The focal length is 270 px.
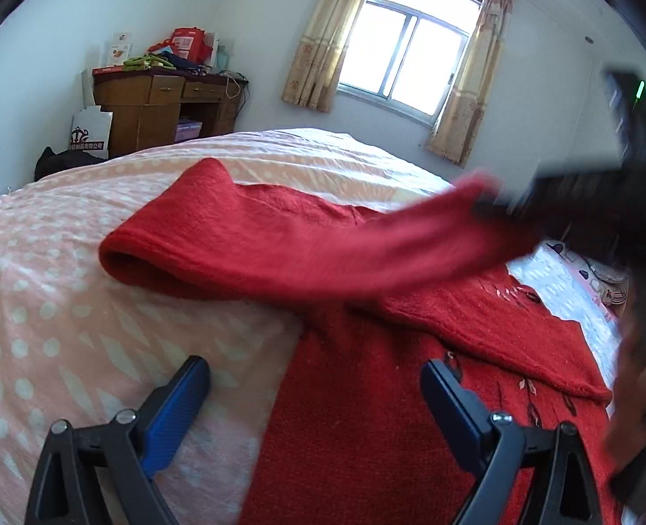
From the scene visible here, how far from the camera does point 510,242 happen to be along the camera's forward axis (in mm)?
116

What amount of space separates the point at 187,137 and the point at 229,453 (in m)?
1.97

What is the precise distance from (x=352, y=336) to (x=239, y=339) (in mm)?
58

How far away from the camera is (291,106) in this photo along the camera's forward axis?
1.94 metres

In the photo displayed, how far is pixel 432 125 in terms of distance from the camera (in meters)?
1.82

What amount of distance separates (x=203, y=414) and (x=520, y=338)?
257 millimetres

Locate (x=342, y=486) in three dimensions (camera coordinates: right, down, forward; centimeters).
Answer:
(0.8, 7.9, 7.2)

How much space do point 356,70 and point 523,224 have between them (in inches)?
89.34

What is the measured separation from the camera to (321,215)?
0.816 feet

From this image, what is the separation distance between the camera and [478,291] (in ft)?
0.79

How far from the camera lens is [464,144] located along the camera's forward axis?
172.1 centimetres

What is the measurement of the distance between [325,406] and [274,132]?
75.3 cm

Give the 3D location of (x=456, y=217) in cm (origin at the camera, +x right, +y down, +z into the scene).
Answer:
(7.9, -2.8, 14.6)

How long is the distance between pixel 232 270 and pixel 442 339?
5.15 inches

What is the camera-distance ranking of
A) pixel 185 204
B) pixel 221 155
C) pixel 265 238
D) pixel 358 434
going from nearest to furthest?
pixel 358 434 → pixel 185 204 → pixel 265 238 → pixel 221 155

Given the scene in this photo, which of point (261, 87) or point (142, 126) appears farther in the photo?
point (261, 87)

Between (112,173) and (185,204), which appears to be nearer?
(185,204)

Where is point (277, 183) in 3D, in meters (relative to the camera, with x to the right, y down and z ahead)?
(-0.048, -0.085, 0.279)

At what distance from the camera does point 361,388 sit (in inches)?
4.41

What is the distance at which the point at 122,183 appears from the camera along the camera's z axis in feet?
0.62

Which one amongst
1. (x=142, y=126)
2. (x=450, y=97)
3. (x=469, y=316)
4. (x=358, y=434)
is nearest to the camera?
(x=358, y=434)

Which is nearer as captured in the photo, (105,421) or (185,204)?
(105,421)

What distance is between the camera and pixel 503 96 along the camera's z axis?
150.9 cm
